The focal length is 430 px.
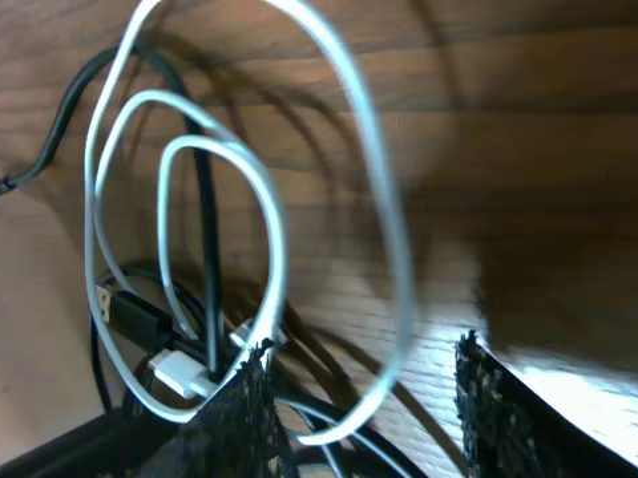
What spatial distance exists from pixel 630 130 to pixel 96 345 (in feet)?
0.773

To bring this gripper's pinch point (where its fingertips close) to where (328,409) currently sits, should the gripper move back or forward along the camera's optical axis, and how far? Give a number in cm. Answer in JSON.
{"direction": "forward", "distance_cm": 3.8}

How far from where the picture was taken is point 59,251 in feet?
0.733

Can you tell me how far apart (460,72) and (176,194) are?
0.106 meters

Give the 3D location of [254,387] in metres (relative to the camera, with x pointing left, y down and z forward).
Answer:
(0.013, 0.031, 0.091)

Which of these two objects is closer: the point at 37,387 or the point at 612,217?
the point at 612,217

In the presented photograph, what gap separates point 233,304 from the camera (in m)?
0.153

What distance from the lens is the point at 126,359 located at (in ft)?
0.674

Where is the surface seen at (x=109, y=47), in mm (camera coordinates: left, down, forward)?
(74, -69, 158)

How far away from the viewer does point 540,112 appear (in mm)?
82

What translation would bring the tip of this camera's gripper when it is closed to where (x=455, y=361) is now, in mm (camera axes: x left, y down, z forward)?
(-28, -3, 12)

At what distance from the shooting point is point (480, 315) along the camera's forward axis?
0.327ft

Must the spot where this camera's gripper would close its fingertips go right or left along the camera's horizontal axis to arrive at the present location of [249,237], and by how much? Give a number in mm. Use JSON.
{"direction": "left", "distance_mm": 29}

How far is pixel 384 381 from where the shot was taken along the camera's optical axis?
11.9 centimetres

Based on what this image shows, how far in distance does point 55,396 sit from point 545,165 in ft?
1.008

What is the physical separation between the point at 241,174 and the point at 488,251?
0.253 feet

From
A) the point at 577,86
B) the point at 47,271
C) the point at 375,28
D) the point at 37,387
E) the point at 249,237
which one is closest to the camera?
the point at 577,86

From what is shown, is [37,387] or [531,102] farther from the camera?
[37,387]

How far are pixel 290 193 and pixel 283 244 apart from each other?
15 millimetres

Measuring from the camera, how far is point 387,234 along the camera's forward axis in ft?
0.358

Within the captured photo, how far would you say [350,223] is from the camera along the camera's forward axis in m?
0.115

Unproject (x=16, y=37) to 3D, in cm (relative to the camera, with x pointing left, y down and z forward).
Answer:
(13.1, -8.8, 19.5)

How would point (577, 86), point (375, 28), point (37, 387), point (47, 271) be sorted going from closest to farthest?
point (577, 86) < point (375, 28) < point (47, 271) < point (37, 387)

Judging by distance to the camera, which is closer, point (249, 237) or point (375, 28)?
point (375, 28)

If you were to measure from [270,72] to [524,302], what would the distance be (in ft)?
0.287

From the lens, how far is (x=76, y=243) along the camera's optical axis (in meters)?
0.211

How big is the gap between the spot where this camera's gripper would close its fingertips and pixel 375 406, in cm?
3.0
